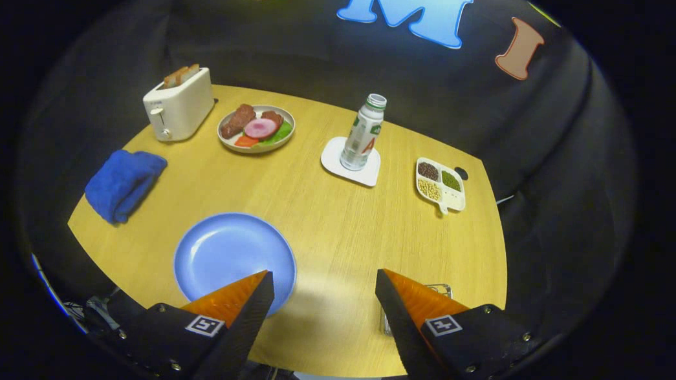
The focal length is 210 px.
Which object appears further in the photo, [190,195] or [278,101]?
[278,101]

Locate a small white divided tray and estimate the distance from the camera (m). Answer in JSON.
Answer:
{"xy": [440, 187], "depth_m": 0.486}

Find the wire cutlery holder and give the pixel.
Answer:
[440,289]

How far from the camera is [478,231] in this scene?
1.419 feet

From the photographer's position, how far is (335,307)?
282 millimetres

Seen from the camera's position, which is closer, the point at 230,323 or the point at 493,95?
the point at 230,323

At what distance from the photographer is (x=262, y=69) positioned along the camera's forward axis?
0.604 meters

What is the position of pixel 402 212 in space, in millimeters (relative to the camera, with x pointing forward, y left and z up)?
(434, -136, -54)

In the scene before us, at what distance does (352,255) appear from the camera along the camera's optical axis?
34.9 centimetres

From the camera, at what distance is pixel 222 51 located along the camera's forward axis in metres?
0.547

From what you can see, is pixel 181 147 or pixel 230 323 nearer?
pixel 230 323

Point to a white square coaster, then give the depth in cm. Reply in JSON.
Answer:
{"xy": [362, 176], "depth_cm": 47.4}

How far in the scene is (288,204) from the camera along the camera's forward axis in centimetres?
39.5

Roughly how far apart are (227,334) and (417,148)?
26.26 inches

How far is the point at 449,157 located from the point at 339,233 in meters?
0.494

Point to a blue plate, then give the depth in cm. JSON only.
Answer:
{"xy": [228, 256], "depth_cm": 29.2}

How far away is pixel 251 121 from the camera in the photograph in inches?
20.13

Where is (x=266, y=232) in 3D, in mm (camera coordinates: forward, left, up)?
(329, 118, -80)

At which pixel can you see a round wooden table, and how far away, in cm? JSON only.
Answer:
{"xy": [325, 236], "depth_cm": 36.5}

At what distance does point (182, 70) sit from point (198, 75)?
0.069 m

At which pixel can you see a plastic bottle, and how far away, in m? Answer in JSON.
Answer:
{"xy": [362, 133], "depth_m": 0.394}

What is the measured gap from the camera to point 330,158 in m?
0.496

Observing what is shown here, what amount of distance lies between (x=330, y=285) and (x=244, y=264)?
0.462 ft
